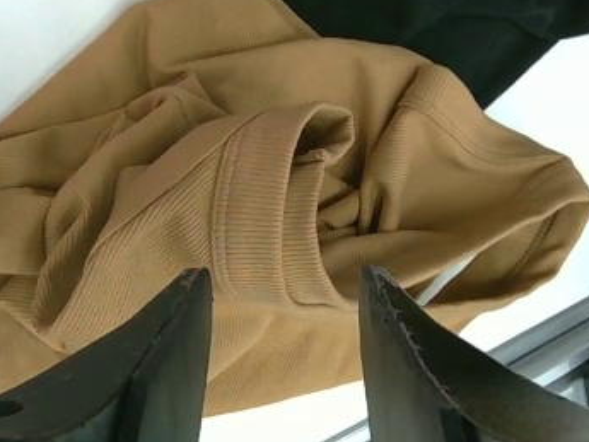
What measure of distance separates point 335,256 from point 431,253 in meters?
0.043

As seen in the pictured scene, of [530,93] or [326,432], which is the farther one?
[530,93]

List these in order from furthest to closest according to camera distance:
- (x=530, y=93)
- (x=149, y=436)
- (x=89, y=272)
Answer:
(x=530, y=93) > (x=89, y=272) > (x=149, y=436)

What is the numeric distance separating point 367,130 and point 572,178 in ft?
0.319

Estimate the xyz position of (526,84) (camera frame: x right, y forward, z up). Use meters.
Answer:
(0.136, 0.391, 0.080)

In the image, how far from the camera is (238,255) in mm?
217

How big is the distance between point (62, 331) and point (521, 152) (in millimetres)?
223

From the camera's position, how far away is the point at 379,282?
0.131 m

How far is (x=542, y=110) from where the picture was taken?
39.9cm

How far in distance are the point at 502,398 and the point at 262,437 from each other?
0.856ft

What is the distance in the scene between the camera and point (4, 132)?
0.249m

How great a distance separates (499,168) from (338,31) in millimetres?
99

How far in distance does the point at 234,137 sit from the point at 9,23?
10.8cm

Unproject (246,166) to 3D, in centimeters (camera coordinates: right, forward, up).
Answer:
(-1.6, 21.5, 1.8)

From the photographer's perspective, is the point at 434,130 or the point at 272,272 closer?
the point at 272,272

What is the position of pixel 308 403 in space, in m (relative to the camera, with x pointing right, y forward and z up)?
(0.007, 0.334, -0.090)

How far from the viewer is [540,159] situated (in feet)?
1.038

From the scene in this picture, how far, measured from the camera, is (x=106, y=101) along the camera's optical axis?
10.49 inches

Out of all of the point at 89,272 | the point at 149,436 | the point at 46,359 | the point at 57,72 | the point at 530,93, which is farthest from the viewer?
the point at 530,93

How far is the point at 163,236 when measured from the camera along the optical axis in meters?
0.215

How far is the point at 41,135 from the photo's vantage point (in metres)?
0.251

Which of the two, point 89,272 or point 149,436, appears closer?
point 149,436

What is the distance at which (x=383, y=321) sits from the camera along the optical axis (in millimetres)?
111
